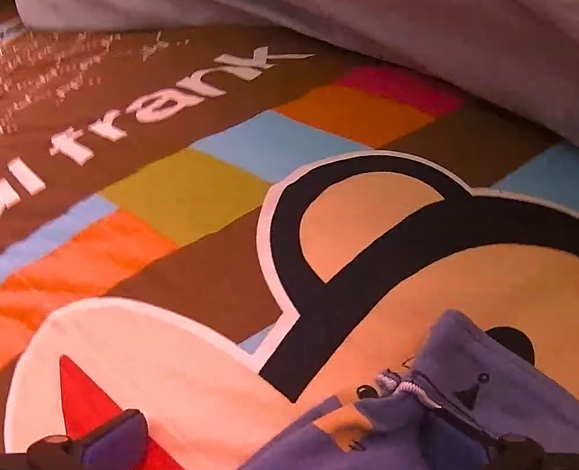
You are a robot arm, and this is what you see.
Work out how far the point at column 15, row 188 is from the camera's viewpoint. 279 mm
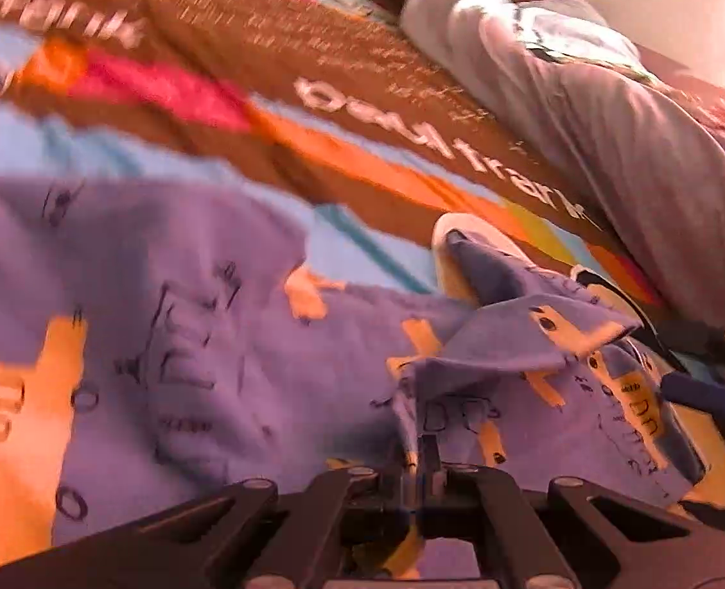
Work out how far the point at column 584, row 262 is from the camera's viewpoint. 446 mm
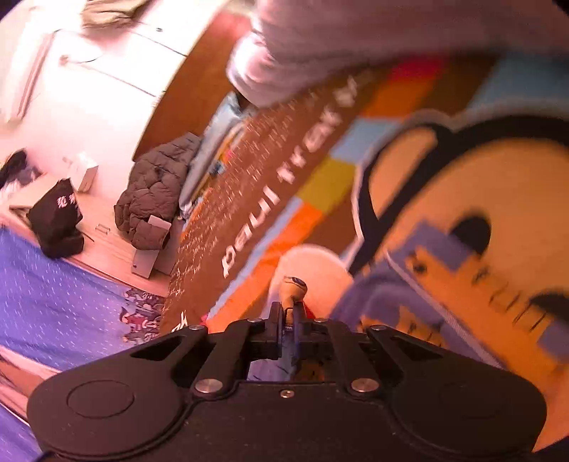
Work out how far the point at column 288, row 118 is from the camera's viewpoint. 560 mm
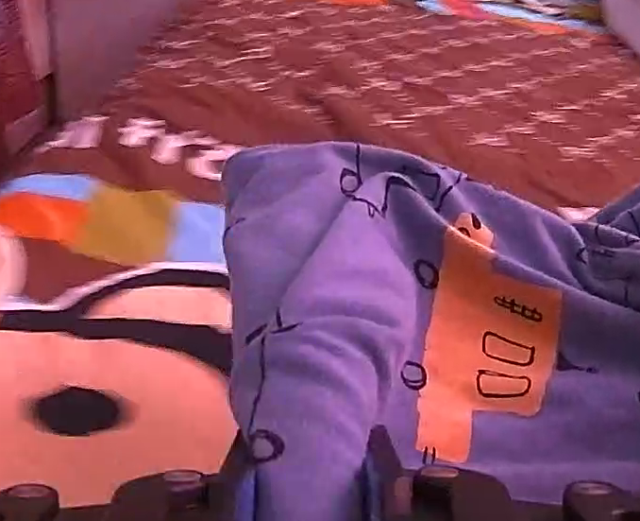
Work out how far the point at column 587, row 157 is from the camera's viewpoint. 682 mm
